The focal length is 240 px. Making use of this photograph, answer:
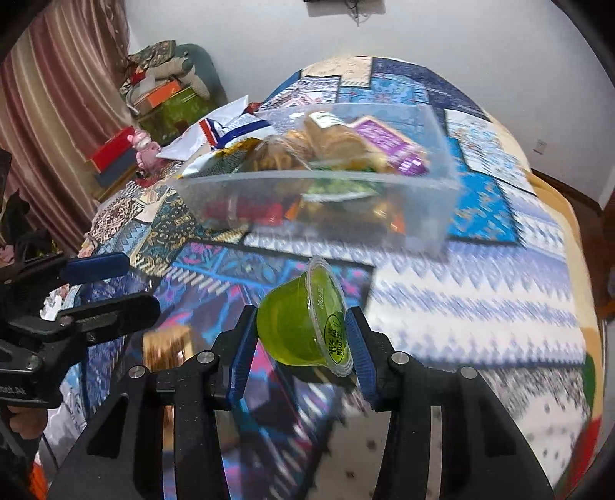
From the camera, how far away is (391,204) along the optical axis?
15.1 cm

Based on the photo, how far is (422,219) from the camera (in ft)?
0.499

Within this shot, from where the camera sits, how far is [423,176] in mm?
153

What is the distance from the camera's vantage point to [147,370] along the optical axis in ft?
0.211

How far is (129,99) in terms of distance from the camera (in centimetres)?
112.3

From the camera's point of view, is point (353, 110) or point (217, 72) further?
point (217, 72)

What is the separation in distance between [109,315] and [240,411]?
10.4 centimetres

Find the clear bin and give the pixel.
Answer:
[346, 230]

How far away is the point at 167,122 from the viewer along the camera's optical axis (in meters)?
1.182

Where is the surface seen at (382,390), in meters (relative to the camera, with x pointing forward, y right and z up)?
(0.064, 0.026, -0.043)

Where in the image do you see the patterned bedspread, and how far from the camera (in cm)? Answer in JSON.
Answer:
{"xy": [480, 292], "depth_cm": 14.6}

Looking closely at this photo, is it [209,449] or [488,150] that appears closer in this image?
[209,449]

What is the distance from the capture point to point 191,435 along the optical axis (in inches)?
1.69

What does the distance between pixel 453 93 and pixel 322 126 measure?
487 mm

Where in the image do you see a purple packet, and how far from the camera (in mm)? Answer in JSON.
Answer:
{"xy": [391, 148], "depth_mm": 166}

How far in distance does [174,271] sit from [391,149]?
233 mm

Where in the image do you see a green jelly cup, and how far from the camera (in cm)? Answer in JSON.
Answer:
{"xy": [303, 327], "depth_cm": 9.7}

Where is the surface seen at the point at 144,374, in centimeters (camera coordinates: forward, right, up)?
(6.1, -5.4, -4.1)

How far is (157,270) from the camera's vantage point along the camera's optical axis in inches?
9.22

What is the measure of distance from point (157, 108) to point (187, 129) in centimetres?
46.3

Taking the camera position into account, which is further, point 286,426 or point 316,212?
point 316,212
